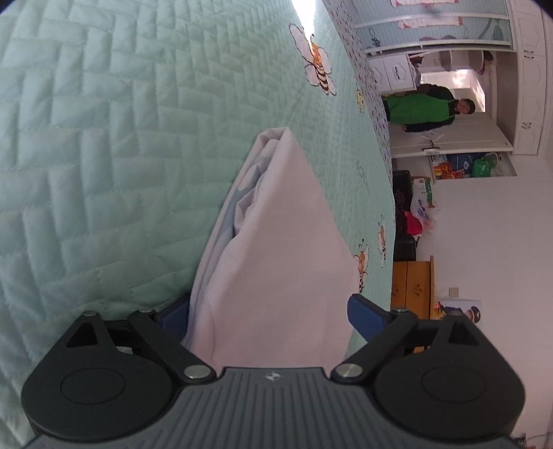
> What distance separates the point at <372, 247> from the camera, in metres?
0.562 m
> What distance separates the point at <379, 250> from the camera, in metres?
0.651 m
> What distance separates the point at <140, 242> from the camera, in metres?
0.099 m
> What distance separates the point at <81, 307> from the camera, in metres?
0.073 m
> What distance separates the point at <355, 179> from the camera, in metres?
0.466 m
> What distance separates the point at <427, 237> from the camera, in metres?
1.759 m
